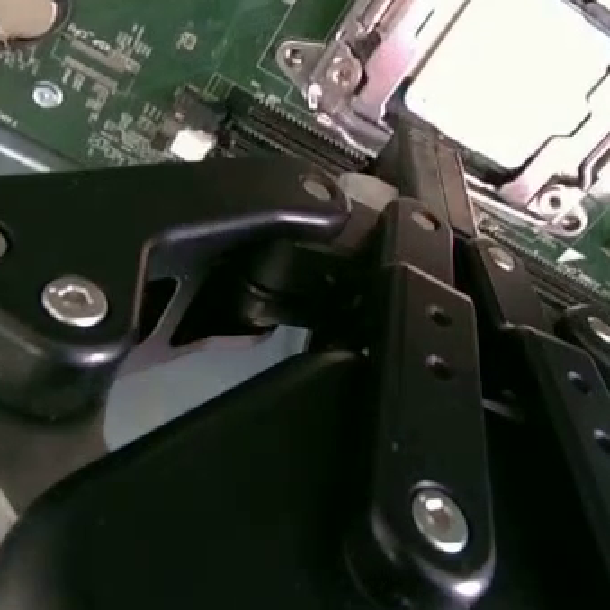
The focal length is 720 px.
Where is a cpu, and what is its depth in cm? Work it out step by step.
Location: (519, 65)
Opposite edges: (465, 144), (567, 2)
Span in the image = √((567 − 465)² + (144 − 2)²) = 175 px
Actual span ≈ 4.3 cm
Depth = focal length × actual span ÷ span in the image = 720 × 4.3 ÷ 175 = 17.7 cm
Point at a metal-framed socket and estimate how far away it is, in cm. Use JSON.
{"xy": [331, 62], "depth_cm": 18.1}
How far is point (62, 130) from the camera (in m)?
0.202
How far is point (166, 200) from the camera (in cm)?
9.3
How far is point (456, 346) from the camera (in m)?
0.087
